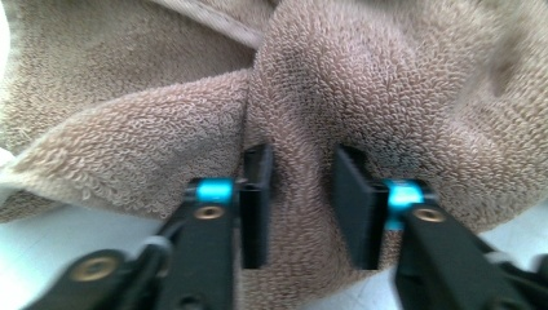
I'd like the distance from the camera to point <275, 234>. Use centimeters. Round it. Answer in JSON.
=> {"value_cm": 9}
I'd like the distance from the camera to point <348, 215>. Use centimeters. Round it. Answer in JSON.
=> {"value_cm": 8}
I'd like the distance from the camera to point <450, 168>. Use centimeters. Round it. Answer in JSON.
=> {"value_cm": 8}
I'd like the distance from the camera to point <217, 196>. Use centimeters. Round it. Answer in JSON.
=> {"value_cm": 8}
